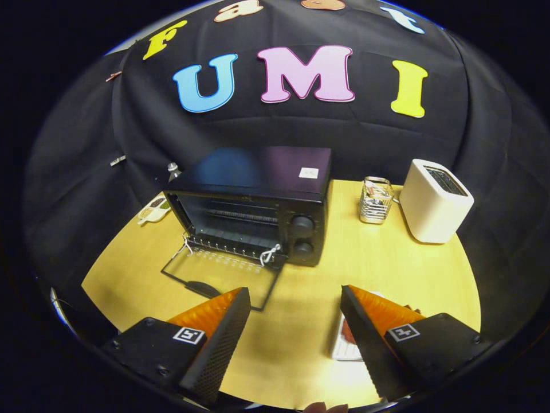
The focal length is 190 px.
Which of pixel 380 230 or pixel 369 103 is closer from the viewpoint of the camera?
pixel 380 230

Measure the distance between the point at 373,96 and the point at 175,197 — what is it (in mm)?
732

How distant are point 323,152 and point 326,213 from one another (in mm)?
176

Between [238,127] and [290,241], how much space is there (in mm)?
630

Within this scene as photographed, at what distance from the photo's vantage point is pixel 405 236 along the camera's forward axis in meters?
0.390

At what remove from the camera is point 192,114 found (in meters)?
0.697

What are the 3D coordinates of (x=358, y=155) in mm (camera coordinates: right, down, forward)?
(330, -240, 673)

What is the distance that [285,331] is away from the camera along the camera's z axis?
258 mm

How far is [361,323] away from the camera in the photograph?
0.267 feet

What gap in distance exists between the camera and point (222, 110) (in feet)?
2.207

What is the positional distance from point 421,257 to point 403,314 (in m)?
0.372

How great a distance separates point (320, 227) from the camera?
28.6 cm

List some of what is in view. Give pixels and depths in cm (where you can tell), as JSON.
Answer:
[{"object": "white pop-up toaster", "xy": [435, 201], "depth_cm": 28.5}, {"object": "small dish", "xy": [153, 209], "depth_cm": 64.5}, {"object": "white plate", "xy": [344, 344], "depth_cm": 19.8}, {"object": "black toaster oven", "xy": [256, 201], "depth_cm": 28.6}, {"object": "small wire holder", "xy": [376, 199]}, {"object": "wooden table", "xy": [380, 258], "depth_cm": 35.4}]

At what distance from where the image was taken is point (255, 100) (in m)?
0.622

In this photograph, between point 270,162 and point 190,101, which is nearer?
point 270,162

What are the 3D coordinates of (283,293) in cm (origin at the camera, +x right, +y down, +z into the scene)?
(1.4, 19.3, 32.6)

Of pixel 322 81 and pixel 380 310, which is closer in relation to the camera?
pixel 380 310

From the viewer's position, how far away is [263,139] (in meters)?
0.730
